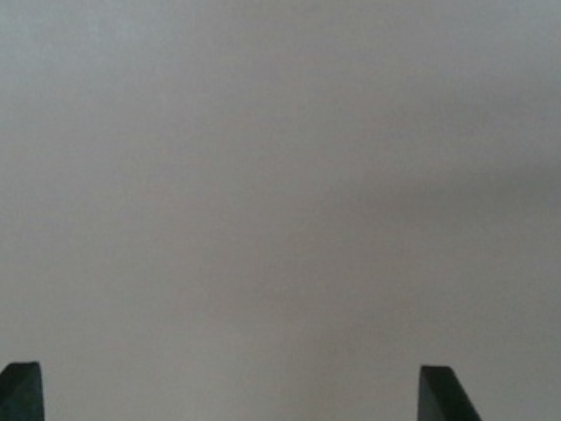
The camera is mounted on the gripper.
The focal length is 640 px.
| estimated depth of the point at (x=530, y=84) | 60.8 centimetres. |
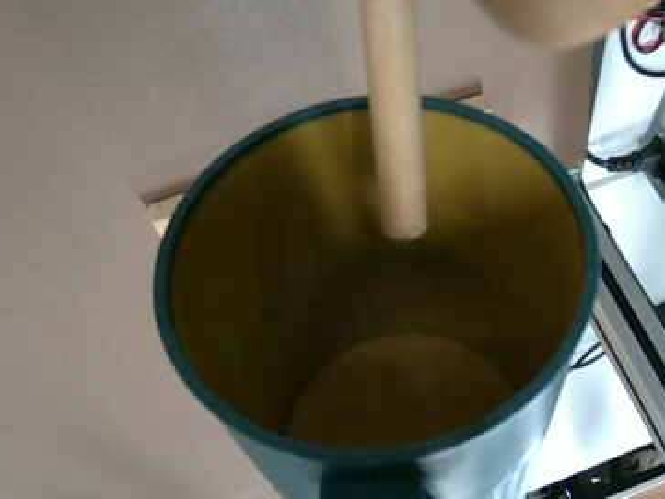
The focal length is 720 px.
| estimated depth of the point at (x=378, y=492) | 11.8 centimetres. |
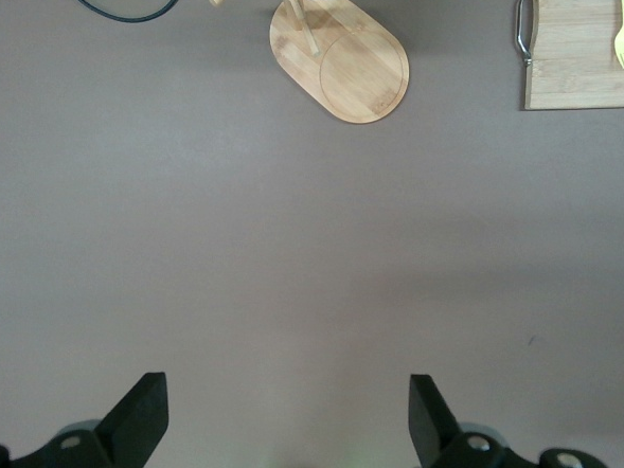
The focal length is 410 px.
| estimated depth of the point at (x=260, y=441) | 70.1 centimetres. |
